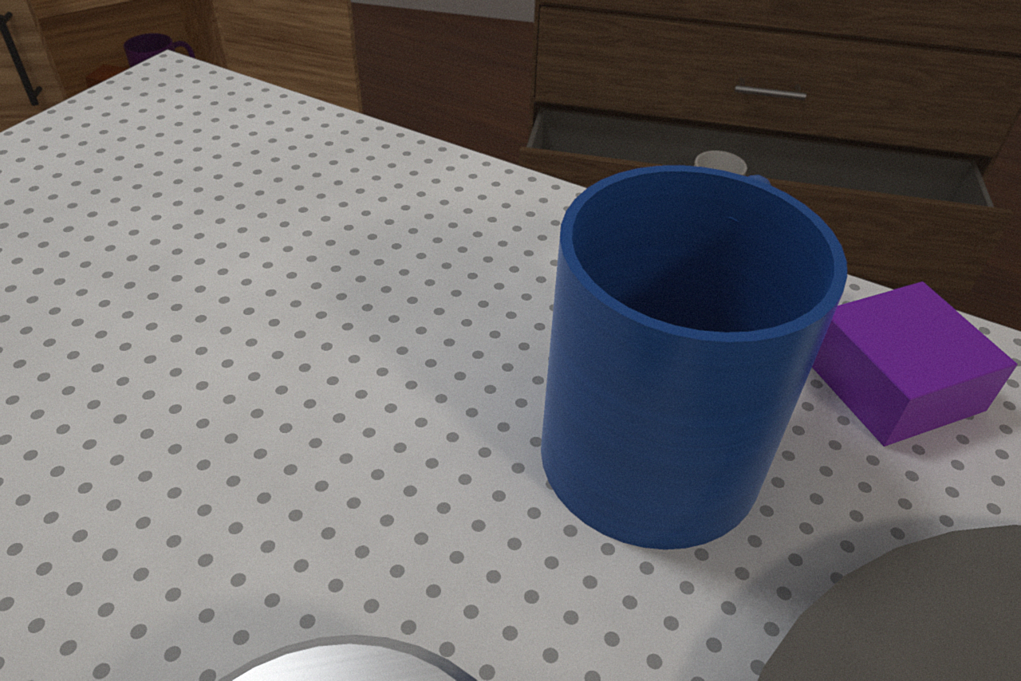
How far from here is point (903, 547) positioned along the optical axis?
0.720ft

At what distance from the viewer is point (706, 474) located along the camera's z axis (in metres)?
0.210

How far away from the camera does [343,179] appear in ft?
1.194

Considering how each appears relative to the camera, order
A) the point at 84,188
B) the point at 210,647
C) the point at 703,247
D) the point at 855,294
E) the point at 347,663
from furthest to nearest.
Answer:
1. the point at 84,188
2. the point at 855,294
3. the point at 703,247
4. the point at 210,647
5. the point at 347,663

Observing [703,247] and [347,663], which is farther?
[703,247]

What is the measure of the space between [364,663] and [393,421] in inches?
4.02

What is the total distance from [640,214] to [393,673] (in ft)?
0.447

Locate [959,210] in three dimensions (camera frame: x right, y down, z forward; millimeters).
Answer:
(652, -189, 1181)

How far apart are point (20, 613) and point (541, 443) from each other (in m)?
0.152

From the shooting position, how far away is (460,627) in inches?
8.49

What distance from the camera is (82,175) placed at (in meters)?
0.361

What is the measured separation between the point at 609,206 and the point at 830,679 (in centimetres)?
13.1

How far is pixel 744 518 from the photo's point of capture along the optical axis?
0.243 metres

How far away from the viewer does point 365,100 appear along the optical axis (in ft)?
6.550

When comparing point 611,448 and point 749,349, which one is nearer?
point 749,349

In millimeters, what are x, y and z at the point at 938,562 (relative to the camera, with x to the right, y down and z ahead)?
(114, 59, 217)

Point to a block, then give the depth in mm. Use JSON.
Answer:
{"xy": [909, 363], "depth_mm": 258}

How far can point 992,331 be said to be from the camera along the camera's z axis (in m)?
0.305
